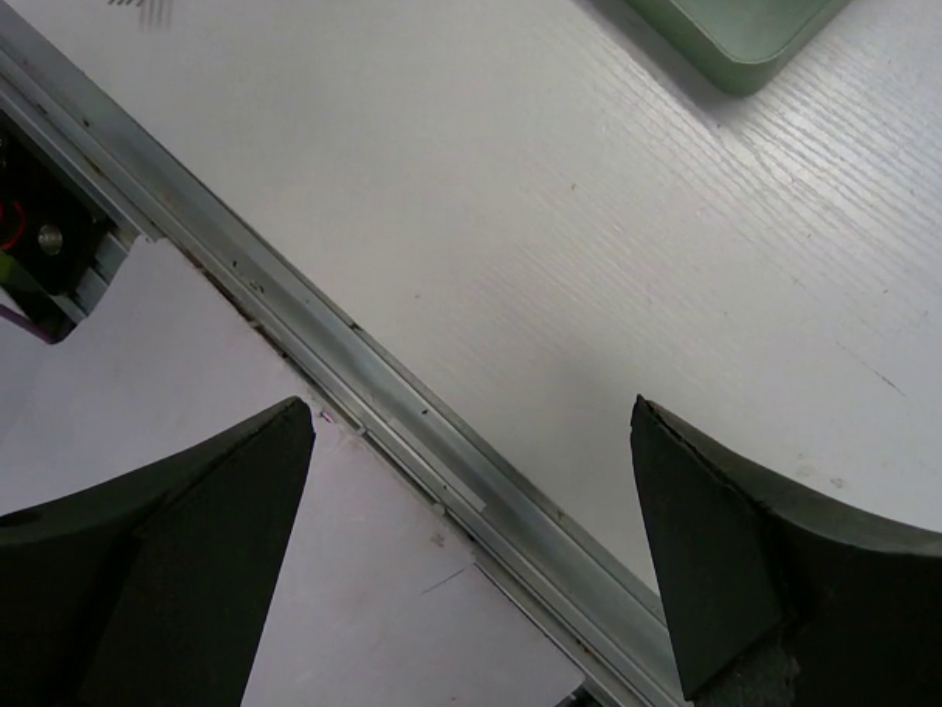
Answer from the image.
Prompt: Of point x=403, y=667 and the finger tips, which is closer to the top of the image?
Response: The finger tips are nearer the top of the image than point x=403, y=667.

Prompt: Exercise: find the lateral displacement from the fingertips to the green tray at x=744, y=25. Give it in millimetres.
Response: 116 millimetres to the right, approximately.

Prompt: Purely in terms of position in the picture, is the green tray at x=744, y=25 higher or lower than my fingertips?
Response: The green tray at x=744, y=25 is higher in the picture.

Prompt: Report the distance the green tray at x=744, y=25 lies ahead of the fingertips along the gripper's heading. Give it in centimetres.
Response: 19.9 centimetres.

